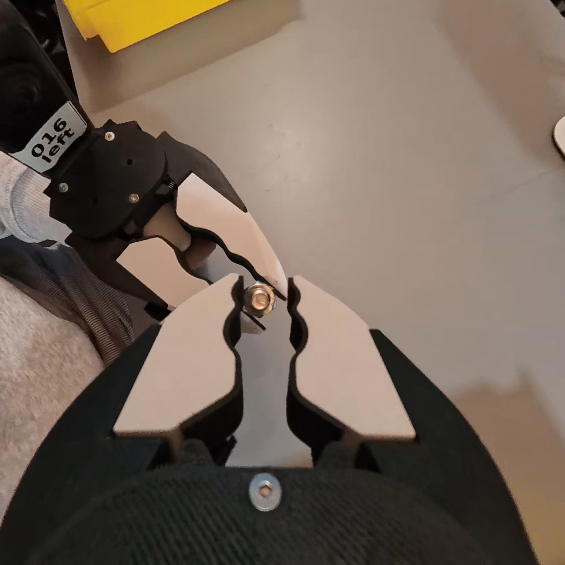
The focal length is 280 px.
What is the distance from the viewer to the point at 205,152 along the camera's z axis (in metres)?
0.323

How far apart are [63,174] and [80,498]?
0.585 ft

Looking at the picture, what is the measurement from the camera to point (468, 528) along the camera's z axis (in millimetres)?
50

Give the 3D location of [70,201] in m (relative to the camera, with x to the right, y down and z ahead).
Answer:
(-0.123, -0.046, 0.160)

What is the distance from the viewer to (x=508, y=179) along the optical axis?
31.8cm

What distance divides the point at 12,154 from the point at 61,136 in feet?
0.090

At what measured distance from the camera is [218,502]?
0.047 meters

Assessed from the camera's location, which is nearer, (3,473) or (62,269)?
(3,473)

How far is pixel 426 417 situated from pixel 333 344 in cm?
3.1

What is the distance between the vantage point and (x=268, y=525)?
0.146 feet

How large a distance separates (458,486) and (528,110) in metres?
0.436

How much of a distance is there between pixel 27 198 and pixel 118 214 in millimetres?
123

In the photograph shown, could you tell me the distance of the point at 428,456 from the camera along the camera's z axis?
0.198 feet

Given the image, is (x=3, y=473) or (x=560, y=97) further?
(x=560, y=97)

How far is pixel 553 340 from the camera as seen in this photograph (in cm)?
27.4

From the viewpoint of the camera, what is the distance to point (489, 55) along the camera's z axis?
1.188 feet

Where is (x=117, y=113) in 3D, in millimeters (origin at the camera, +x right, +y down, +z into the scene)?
(-196, -197, 335)

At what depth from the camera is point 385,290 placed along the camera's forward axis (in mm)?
284

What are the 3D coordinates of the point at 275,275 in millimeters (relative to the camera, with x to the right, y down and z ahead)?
(-5, -3, 164)

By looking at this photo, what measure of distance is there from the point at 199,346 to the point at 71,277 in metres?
0.353
